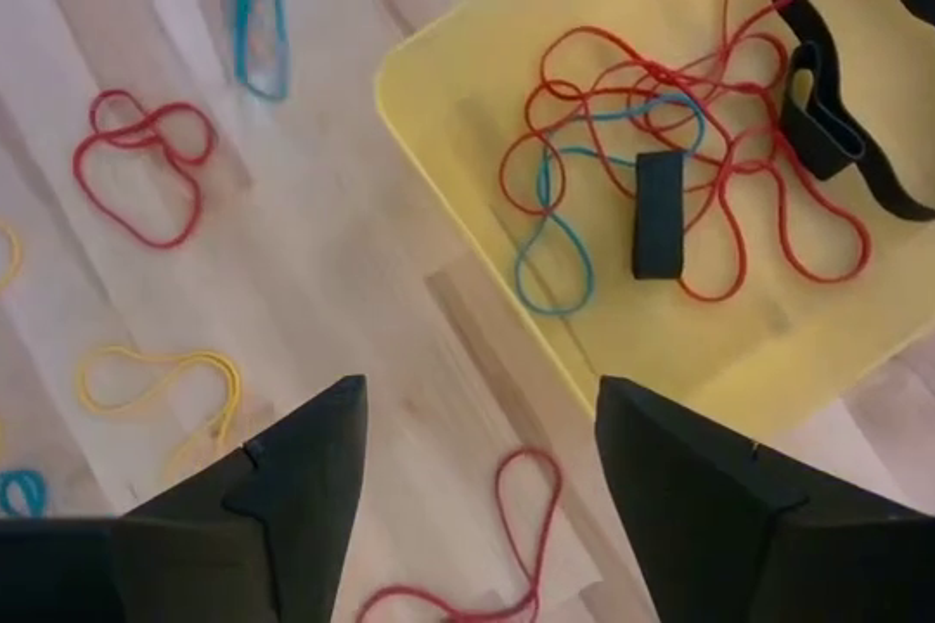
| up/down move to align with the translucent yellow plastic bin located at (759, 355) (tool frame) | down: 5 centimeters |
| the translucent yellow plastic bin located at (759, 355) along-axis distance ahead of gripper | 13 centimeters |
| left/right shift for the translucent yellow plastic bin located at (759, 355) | right: 13 centimeters |
